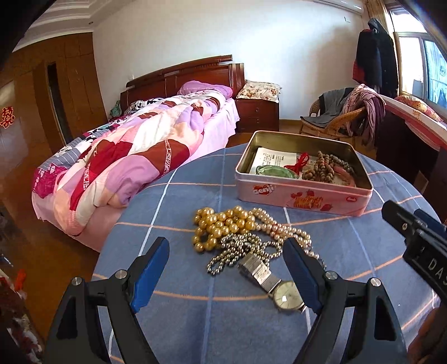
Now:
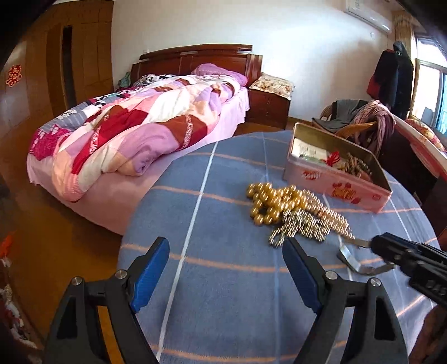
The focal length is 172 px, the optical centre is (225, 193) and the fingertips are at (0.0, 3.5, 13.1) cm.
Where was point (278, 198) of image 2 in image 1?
[219, 223]
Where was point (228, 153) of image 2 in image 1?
[183, 180]
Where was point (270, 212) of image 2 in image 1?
[209, 239]
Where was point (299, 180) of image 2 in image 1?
[252, 197]
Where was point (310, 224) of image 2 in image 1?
[255, 247]
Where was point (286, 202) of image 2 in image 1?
[227, 227]
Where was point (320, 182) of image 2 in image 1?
[276, 195]
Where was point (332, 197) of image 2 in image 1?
[296, 209]
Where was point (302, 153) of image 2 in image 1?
[264, 163]
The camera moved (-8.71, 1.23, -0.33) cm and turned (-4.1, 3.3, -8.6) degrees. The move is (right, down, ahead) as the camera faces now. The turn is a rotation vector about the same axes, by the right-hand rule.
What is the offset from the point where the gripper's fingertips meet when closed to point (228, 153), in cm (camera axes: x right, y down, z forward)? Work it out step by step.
Match in image 1: (183, 180)
Lens distortion: small
With the camera's turn undone = (183, 180) rotated by (4.1, -3.3, 8.6) degrees = (175, 160)
Parallax in x = 175 - 228 = -53 px
Pixels from centre = 175 - 225 = -50 px
Depth = (focal length * move right - pixels from centre * move ahead) / parallax = (172 * (-8.71) - (-50) * (-0.33)) / (-53) = (-1498.12 - 16.5) / (-53) = -1514.62 / (-53) = 28.6 cm
Right of the camera = (x - centre x) * depth / focal length = (228 - 225) * 28.6 / 172 = 0.5 cm
Down from the camera = (y - centre y) * depth / focal length = (153 - 193) * 28.6 / 172 = -6.7 cm
From the fingertips = (right, down, depth) - fingertips = (0.5, -6.7, 28.6) - (0.0, 3.5, 13.1) = (0.5, -10.2, 15.5) cm
Between the fingers? no
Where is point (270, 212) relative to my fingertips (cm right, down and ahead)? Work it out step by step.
Match in image 1: (209, 239)
Lens distortion: small
With the camera's turn undone = (209, 239) rotated by (4.1, -3.3, 8.6) degrees = (194, 223)
Parallax in x = 194 - 270 = -76 px
Pixels from centre = 194 - 225 = -31 px
Depth = (focal length * move right - pixels from centre * move ahead) / parallax = (172 * (-8.71) - (-31) * (-0.33)) / (-76) = (-1498.12 - 10.23) / (-76) = -1508.35 / (-76) = 19.8 cm
Right of the camera = (x - centre x) * depth / focal length = (270 - 225) * 19.8 / 172 = 5.2 cm
Down from the camera = (y - centre y) * depth / focal length = (212 - 193) * 19.8 / 172 = 2.2 cm
From the fingertips = (right, down, depth) - fingertips = (5.2, 2.2, 19.8) - (0.0, 3.5, 13.1) = (5.2, -1.3, 6.7) cm
Between the fingers? no
